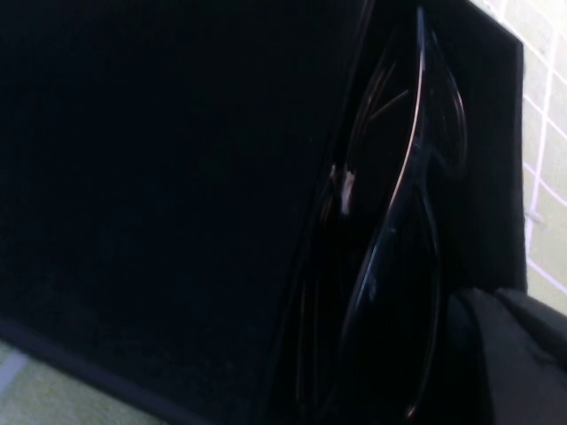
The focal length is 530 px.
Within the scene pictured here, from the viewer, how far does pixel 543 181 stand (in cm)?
21.7

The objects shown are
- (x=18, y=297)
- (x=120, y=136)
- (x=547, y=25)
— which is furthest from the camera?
(x=547, y=25)

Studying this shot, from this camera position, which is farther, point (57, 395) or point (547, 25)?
point (547, 25)

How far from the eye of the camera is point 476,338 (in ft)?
0.313

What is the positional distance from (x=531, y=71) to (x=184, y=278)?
0.216 meters

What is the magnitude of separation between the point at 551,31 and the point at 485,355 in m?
0.261

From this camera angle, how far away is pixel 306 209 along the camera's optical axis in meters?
0.135

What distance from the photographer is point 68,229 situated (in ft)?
0.337

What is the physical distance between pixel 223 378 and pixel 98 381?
24 mm

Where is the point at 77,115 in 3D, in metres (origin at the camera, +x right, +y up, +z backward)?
(-0.043, 0.022, -0.115)

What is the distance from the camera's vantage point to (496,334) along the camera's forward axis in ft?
0.316

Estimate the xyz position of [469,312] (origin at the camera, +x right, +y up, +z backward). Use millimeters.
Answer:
(37, -18, -104)

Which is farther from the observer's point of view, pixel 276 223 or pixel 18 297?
pixel 276 223

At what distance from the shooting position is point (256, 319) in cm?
11.6

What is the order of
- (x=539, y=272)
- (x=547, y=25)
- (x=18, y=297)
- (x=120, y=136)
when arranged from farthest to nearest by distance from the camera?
(x=547, y=25) → (x=539, y=272) → (x=120, y=136) → (x=18, y=297)

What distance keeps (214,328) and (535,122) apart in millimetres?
188

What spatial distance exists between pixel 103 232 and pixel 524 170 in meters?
0.172

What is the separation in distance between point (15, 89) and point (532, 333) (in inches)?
4.38

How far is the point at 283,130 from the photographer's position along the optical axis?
0.477 feet

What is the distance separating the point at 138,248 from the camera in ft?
0.355

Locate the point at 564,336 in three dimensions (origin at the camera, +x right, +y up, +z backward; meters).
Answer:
(0.050, -0.021, -0.094)

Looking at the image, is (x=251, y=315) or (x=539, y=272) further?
(x=539, y=272)

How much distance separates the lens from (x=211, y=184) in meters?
0.125
